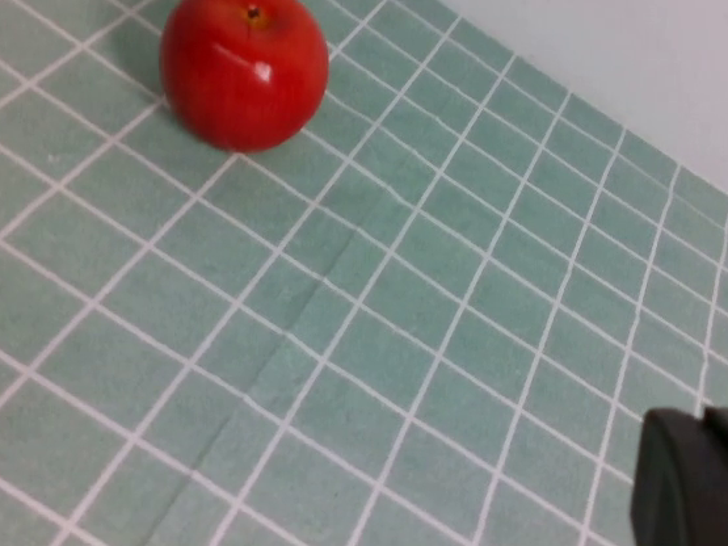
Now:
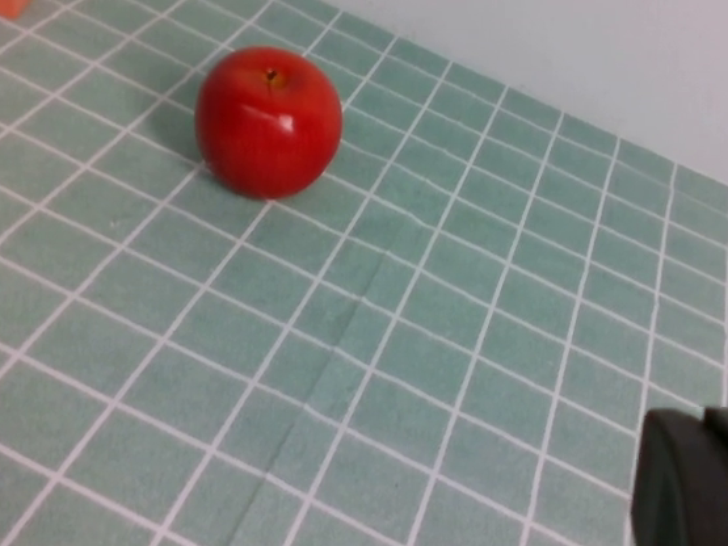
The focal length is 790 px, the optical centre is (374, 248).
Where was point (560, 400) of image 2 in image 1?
[523, 415]
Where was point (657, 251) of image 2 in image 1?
[646, 259]
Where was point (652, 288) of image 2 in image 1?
[635, 299]
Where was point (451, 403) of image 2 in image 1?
[406, 407]
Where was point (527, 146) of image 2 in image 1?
[527, 125]
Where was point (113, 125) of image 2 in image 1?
[68, 37]
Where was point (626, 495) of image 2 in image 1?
[580, 525]
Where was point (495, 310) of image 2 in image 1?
[466, 307]
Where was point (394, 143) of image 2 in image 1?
[383, 103]
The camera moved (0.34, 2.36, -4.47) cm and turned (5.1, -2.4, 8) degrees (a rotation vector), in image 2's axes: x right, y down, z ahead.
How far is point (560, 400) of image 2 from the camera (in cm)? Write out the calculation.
Match in image 1: (523, 415)
Lens distortion: small
Without the rotation = (523, 415) rotated by (-5.1, 2.4, -8) degrees = (589, 466)
Shift in y = 466 − 400 = 66 px
Pixels from centre = 466 − 248 = 218 px
Depth = (focal length × move down − pixels from centre × move ahead) / shift = (790 × 2.36 − 218 × (-4.47)) / 66 = (1864.4 − (-974.46)) / 66 = 2838.86 / 66 = 43.0 cm
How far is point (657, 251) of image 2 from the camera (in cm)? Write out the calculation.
Match in image 1: (646, 259)
Lens distortion: small
Without the rotation = (646, 259) rotated by (-5.1, 2.4, -8) degrees = (688, 289)
Shift in y = 289 − 251 = 38 px
Pixels from centre = 289 − 248 = 41 px
Depth = (focal length × move down − pixels from centre × move ahead) / shift = (790 × 2.36 − 41 × (-4.47)) / 38 = (1864.4 − (-183.27)) / 38 = 2047.67 / 38 = 53.9 cm
